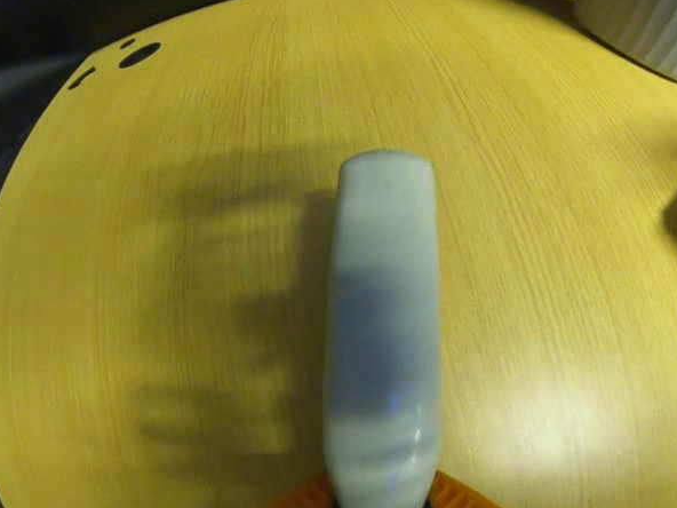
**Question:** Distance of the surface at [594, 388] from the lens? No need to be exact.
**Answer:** Around 13 centimeters.

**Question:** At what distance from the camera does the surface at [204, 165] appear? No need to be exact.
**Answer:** Around 21 centimeters.

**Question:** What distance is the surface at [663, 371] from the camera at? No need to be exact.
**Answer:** Around 13 centimeters.

